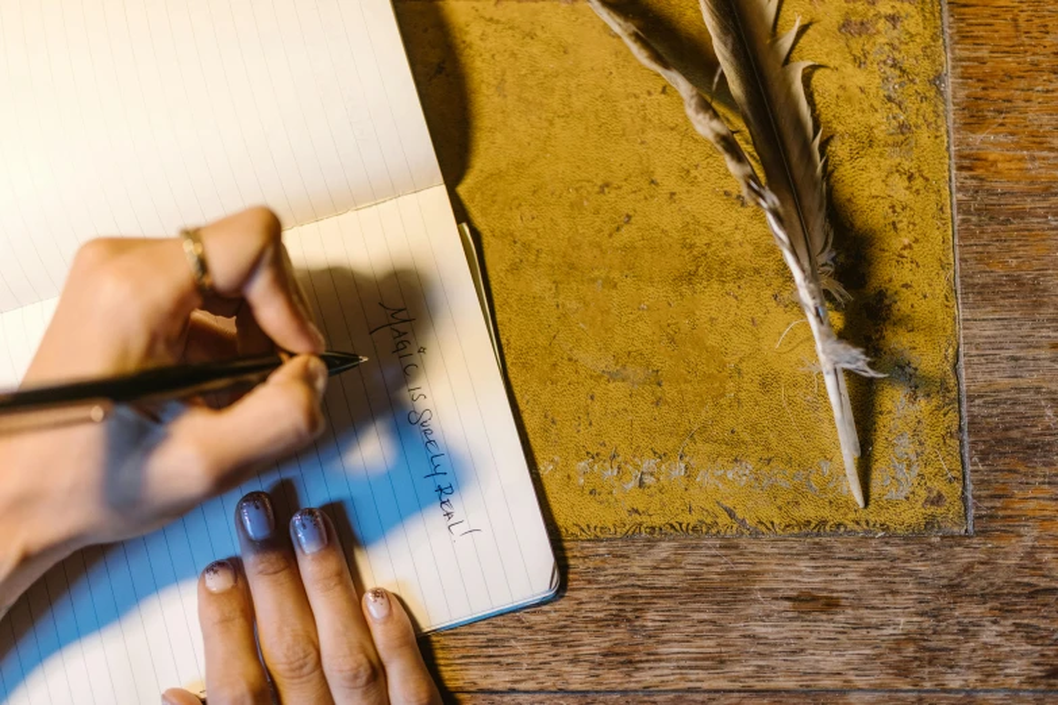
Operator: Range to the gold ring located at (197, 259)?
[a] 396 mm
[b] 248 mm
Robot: b
